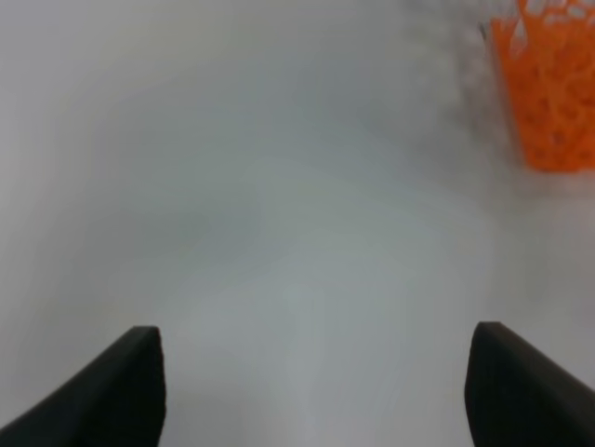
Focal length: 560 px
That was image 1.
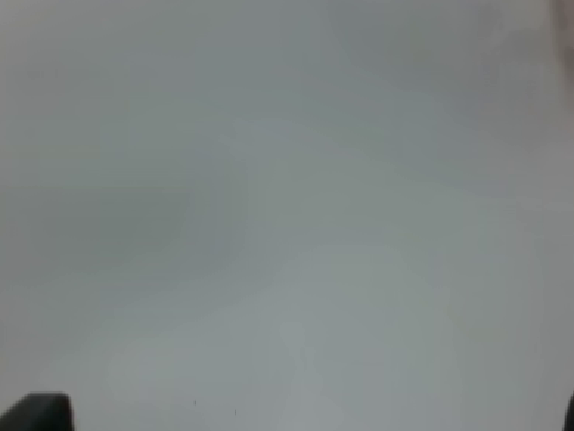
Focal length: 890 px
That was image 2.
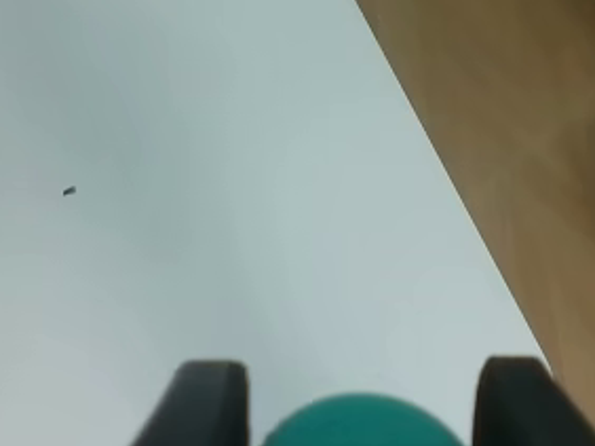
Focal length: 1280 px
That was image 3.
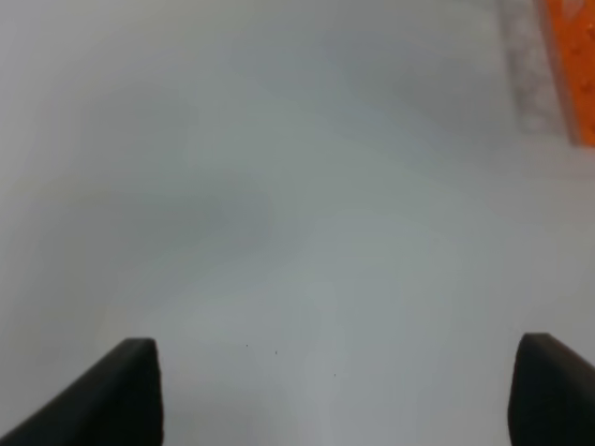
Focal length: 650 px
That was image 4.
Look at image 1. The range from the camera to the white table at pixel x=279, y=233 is 39.5 cm.
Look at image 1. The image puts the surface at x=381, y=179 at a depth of 42.4 cm.
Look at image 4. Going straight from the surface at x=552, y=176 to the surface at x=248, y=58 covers 21.8 cm.
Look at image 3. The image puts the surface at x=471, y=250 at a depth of 70.4 cm.
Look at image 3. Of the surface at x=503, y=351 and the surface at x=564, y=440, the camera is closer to the surface at x=564, y=440.
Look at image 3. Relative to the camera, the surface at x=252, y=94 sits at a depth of 58.6 cm.
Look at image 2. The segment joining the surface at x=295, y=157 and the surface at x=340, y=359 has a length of 10.1 cm.
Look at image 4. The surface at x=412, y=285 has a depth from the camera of 37.0 cm.
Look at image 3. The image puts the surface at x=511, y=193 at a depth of 220.1 cm.
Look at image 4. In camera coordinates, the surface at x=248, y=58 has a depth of 45.4 cm.
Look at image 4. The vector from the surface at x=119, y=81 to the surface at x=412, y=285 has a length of 23.5 cm.
